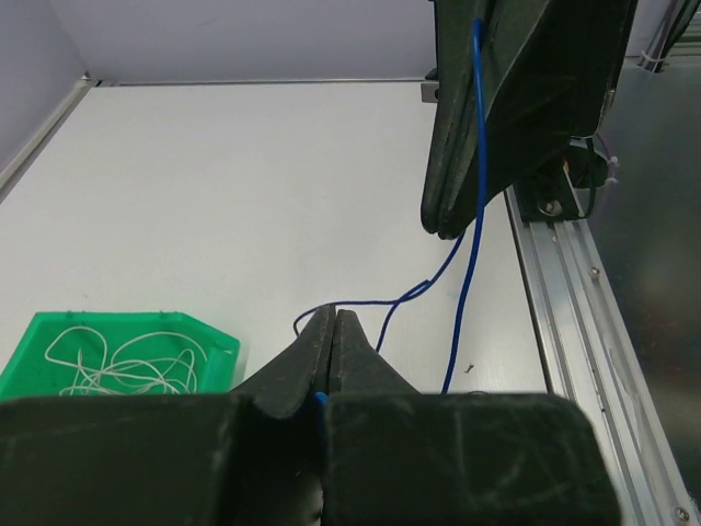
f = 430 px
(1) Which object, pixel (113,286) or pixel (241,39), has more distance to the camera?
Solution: Pixel (241,39) is deeper.
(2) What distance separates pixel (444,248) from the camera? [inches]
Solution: Around 20.3 inches.
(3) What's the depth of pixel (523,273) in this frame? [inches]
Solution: Roughly 19.4 inches.
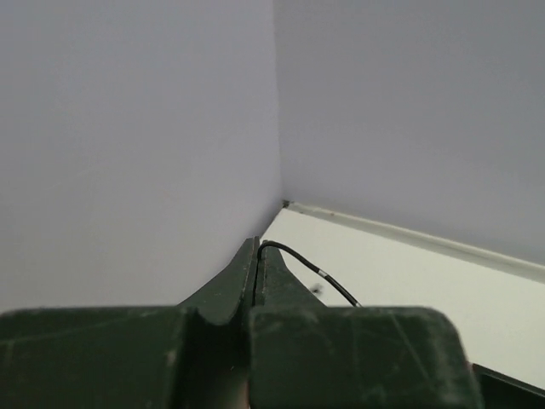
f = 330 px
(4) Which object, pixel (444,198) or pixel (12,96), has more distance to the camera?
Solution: Pixel (444,198) is deeper.
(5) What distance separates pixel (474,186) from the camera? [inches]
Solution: Around 21.4 inches.
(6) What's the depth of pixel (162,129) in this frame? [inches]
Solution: Roughly 14.1 inches.
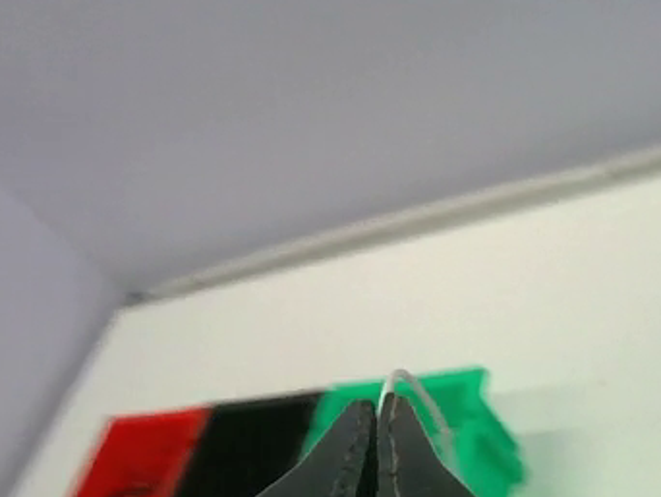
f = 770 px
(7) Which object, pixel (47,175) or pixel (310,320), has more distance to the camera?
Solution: Pixel (47,175) is deeper.
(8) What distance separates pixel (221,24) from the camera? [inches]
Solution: Around 26.7 inches.
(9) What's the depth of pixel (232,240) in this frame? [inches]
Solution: Roughly 35.6 inches.
